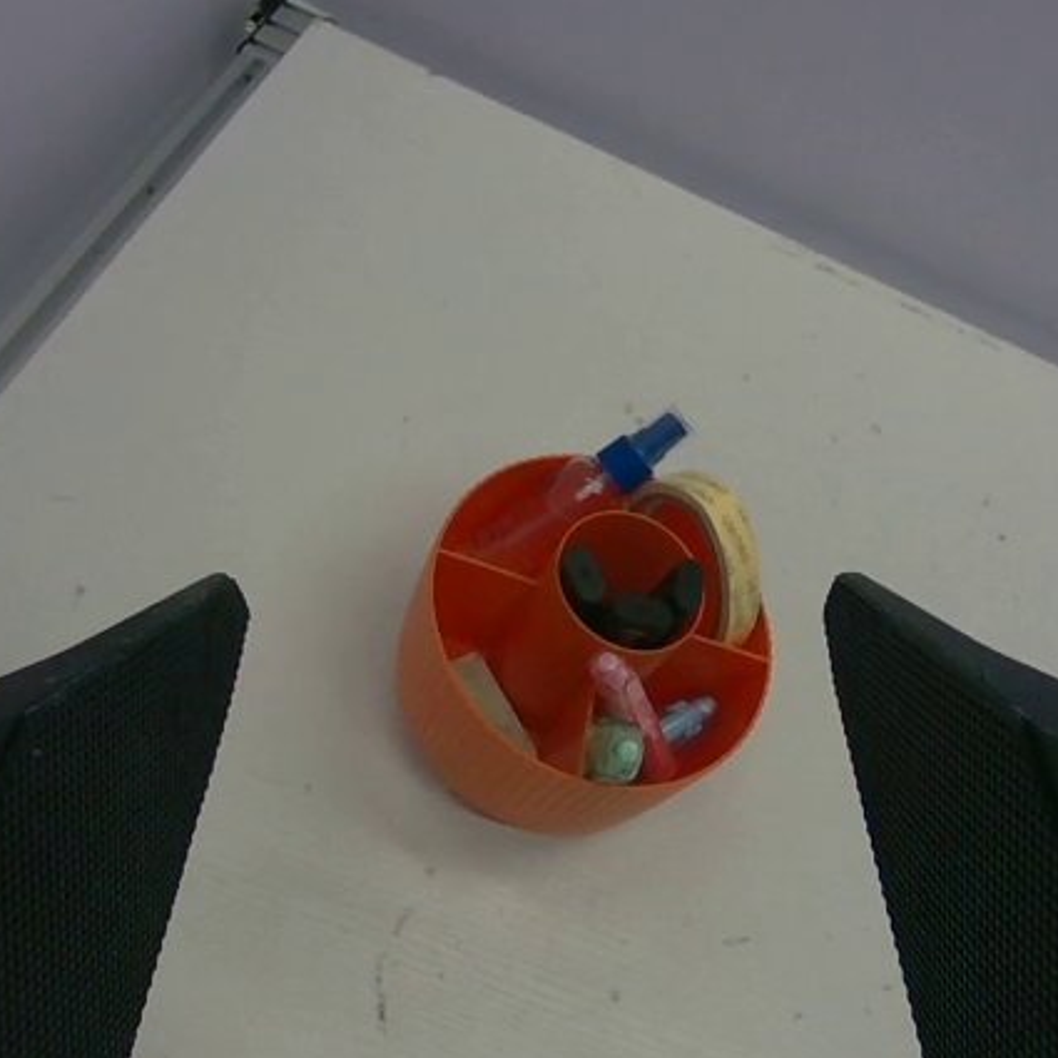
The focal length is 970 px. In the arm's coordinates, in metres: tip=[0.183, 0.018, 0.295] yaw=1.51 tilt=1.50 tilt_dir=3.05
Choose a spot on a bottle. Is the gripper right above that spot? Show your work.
Bottle: at (521, 536)
Spot straight below the gripper: (307, 982)
Offset right in the image ≈ 0.055 m
Offset up in the image ≈ 0.163 m
Image right, in the arm's axes = (cos(yaw), sin(yaw)) = (cos(1.51), sin(1.51)) = (0.061, 0.998)
Image up, in the arm's axes = (-sin(yaw), cos(yaw)) = (-0.998, 0.061)
Move = offset right × image right + offset up × image up = 0.055 × (0.061, 0.998) + 0.163 × (-0.998, 0.061) = (-0.159, 0.065) m
Goal = tip + move = (0.183, 0.018) + (-0.159, 0.065) = (0.024, 0.083) m
Distance to move = √((-0.159)² + 0.065²) = 0.172 m
Lined up (within 0.02 m)? 0.172 ≥ 0.02, so no
